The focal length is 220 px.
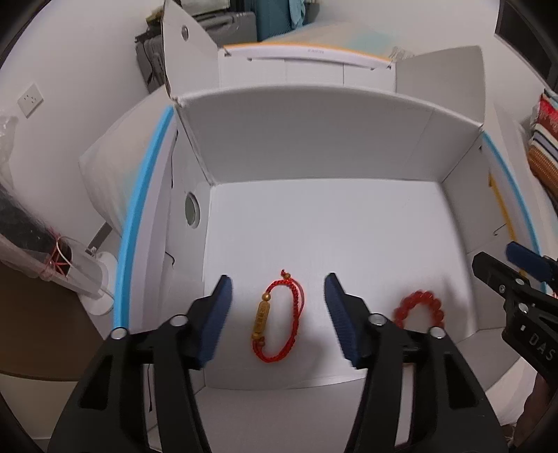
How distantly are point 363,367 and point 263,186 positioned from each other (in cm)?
20.9

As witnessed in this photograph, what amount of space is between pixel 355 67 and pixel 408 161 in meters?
0.238

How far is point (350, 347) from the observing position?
7.1 centimetres

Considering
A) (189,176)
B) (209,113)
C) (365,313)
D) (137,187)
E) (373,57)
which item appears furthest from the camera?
(373,57)

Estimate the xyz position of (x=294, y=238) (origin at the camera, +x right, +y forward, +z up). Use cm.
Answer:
(1.7, 21.5, -1.0)

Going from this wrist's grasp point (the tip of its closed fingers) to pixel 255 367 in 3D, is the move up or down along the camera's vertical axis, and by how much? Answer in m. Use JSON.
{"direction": "down", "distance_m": 0.089}

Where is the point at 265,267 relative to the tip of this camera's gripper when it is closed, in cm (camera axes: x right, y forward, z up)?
(-1.1, 7.2, -0.2)

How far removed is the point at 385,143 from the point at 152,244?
22.6cm

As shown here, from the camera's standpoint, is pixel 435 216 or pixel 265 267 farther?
pixel 435 216

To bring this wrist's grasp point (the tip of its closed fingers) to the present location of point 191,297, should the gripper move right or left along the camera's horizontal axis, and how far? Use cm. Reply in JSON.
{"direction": "left", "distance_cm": 7.3}

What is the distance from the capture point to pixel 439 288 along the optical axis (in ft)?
0.609

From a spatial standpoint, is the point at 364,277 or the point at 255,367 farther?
the point at 364,277

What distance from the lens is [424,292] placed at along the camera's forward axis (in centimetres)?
18.5

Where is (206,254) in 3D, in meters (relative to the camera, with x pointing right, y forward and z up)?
(-0.071, 0.209, -0.026)

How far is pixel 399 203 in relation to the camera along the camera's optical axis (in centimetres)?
23.2

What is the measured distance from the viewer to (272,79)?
0.310 metres

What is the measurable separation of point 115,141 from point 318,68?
39.3cm

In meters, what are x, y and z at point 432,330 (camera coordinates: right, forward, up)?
(0.061, 0.061, -0.040)

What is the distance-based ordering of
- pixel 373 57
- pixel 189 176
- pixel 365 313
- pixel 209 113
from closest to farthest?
1. pixel 365 313
2. pixel 209 113
3. pixel 189 176
4. pixel 373 57

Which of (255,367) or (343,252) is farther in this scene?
(343,252)

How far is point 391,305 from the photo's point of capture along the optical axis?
0.597 feet

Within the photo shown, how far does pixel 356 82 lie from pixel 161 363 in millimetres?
453

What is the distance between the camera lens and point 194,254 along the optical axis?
183 mm

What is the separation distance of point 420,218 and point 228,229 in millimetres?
229

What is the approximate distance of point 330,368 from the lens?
160mm

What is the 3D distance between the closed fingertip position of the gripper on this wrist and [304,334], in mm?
79

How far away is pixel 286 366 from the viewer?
0.534ft
